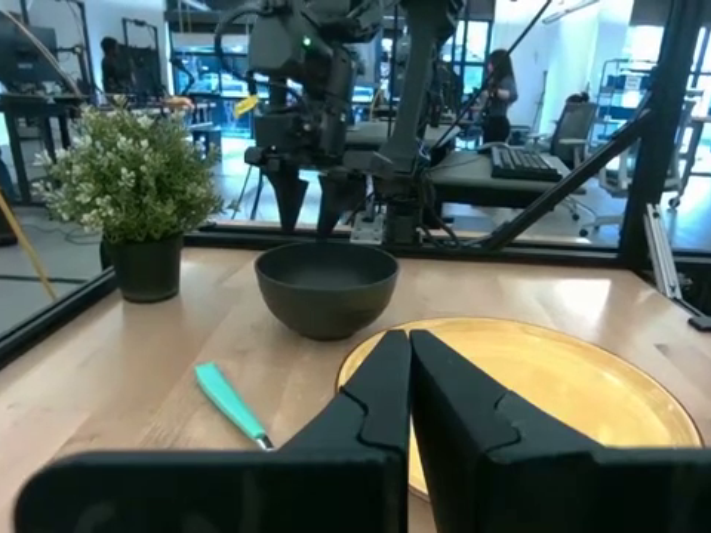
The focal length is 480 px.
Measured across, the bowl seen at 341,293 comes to 12.8cm.
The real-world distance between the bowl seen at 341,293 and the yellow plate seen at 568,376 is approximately 21.8cm.
